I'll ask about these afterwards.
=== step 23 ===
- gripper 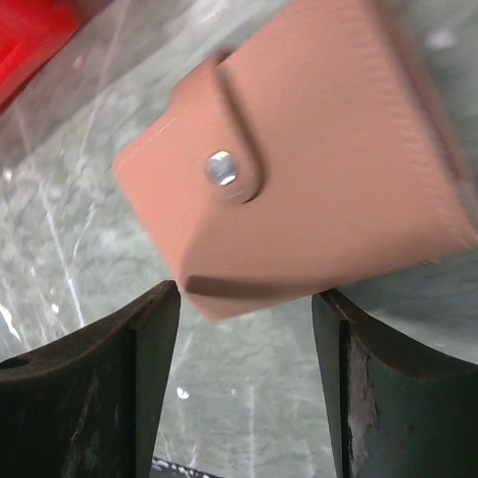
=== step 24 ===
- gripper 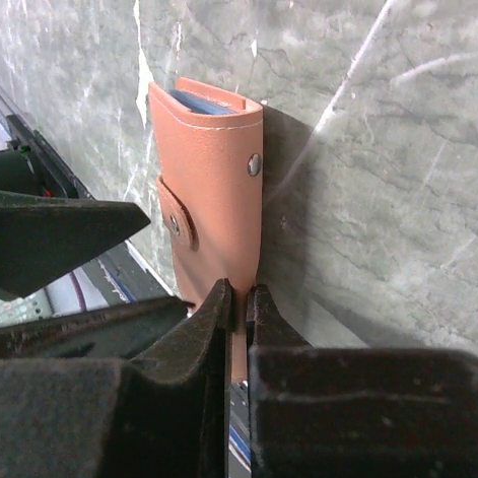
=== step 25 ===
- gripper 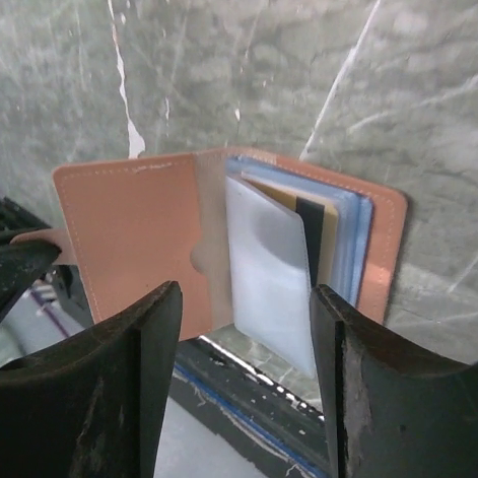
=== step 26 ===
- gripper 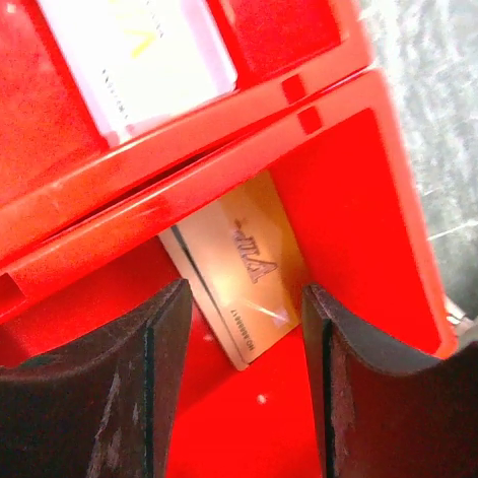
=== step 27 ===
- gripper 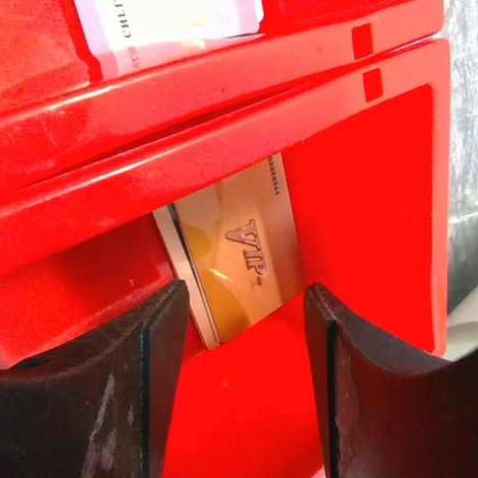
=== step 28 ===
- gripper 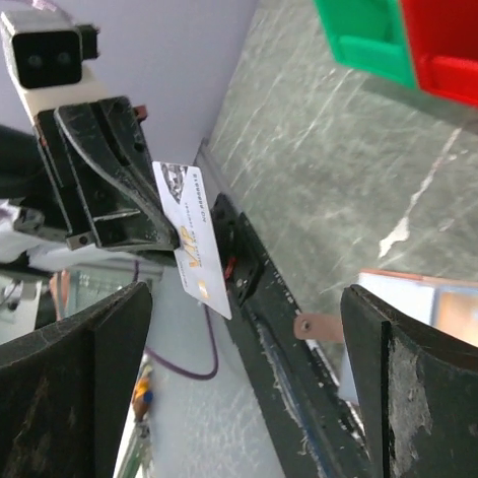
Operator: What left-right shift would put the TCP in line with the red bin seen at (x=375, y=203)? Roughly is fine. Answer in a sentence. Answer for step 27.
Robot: In the left-right direction, the red bin seen at (x=375, y=203) is displaced from the claw by 0.04 meters right.
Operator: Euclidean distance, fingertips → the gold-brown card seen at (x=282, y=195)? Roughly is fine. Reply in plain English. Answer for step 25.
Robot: Distance from the fingertips to the gold-brown card seen at (x=282, y=195): 0.04 meters.
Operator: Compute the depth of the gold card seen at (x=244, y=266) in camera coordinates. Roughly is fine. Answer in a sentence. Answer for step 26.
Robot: The depth at the gold card seen at (x=244, y=266) is 0.19 meters.
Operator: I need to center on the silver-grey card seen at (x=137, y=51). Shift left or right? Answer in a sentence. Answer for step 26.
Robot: Measured against the claw, the silver-grey card seen at (x=137, y=51) lies left.
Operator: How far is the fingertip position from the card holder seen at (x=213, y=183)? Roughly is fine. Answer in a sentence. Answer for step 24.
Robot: Distance from the claw tips to the card holder seen at (x=213, y=183) is estimated at 0.04 meters.
